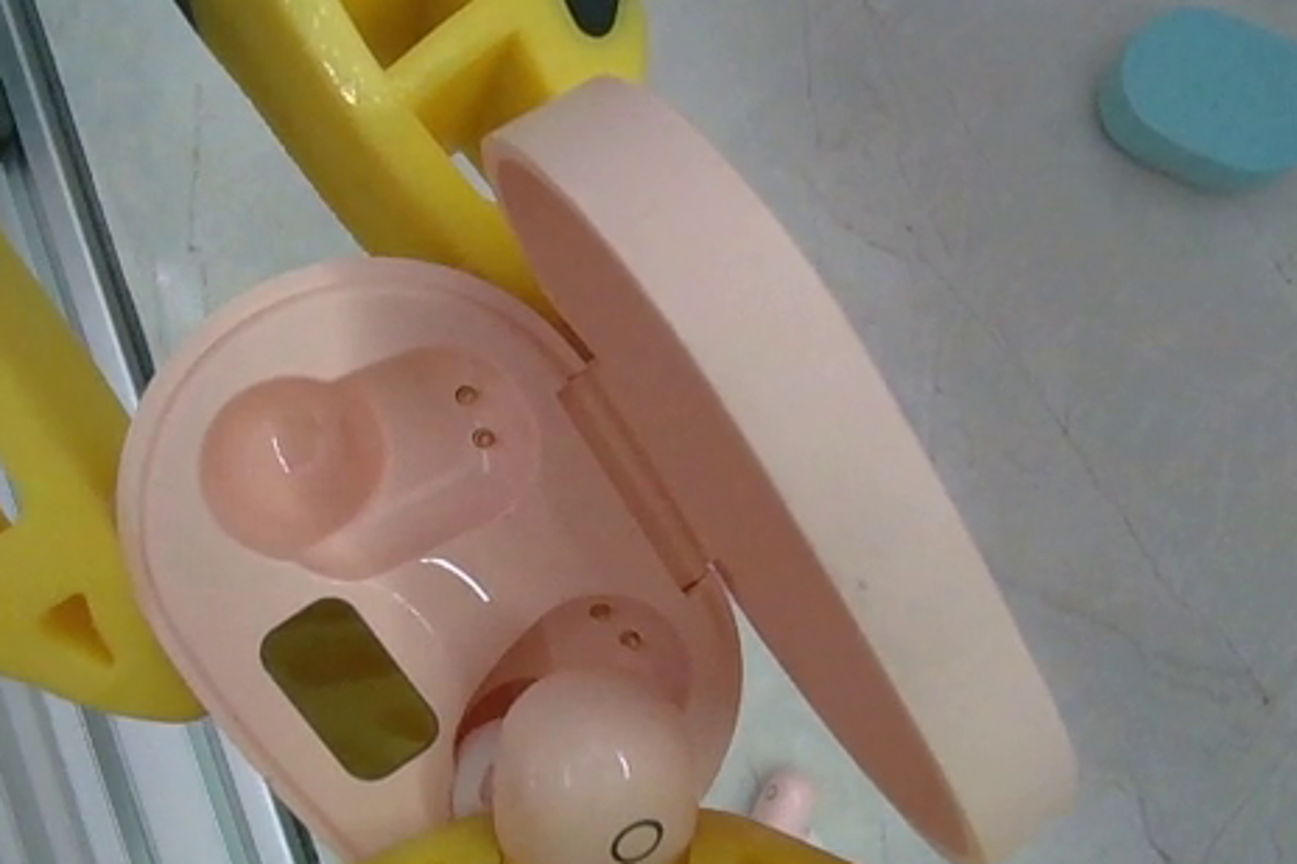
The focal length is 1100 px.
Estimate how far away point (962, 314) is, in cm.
32.9
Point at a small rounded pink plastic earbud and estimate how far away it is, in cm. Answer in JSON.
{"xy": [582, 801], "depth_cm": 7.6}
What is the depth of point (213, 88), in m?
0.347
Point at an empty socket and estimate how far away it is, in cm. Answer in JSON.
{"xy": [322, 459], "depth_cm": 8.6}
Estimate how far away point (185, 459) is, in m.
0.080
